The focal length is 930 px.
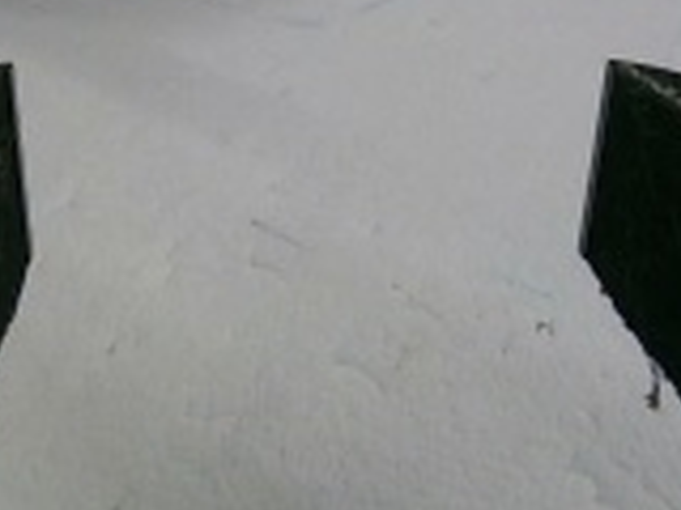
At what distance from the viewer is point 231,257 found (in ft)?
0.650

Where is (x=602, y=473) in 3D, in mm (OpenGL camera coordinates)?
(45, -38, -171)

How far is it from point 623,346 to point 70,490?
108 millimetres

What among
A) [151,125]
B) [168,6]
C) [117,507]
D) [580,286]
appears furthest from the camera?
[168,6]

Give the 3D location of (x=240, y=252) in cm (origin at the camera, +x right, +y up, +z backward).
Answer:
(-2.2, 0.1, -19.9)

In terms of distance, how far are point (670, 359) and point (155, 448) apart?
101 mm

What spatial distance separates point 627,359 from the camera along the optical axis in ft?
0.610

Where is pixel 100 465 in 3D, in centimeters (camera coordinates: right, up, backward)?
(-4.4, -3.8, -16.8)

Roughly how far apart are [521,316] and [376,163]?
0.050 metres

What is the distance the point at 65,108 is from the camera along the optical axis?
225mm

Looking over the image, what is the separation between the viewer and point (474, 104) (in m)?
0.229

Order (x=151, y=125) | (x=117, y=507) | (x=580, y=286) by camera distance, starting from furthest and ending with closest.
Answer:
(x=151, y=125) > (x=580, y=286) > (x=117, y=507)

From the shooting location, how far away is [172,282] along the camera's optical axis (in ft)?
0.635

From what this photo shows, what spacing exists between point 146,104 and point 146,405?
84 mm

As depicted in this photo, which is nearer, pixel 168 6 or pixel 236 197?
pixel 236 197

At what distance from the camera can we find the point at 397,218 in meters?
0.206

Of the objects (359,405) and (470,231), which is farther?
(470,231)

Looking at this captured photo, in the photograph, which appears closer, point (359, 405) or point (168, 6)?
point (359, 405)

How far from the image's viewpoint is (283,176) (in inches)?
8.38

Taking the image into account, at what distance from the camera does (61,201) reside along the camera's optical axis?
20.6cm

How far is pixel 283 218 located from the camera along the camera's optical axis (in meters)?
0.205

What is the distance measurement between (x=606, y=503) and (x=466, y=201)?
7.0 cm

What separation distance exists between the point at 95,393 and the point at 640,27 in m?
0.168
